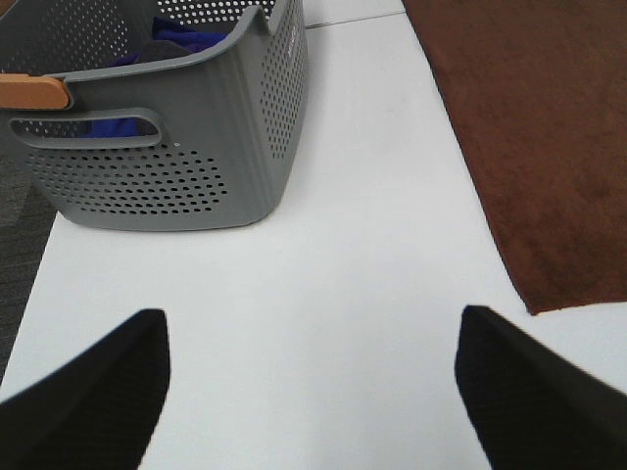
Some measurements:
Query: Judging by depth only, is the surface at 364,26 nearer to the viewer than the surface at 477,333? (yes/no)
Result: no
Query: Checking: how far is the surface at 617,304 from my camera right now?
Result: 14.9 inches
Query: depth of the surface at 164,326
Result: 4.6 inches
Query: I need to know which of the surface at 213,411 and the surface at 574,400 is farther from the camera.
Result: the surface at 213,411
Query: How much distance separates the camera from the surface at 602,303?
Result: 14.9 inches
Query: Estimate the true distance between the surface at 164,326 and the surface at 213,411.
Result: 10.9 inches
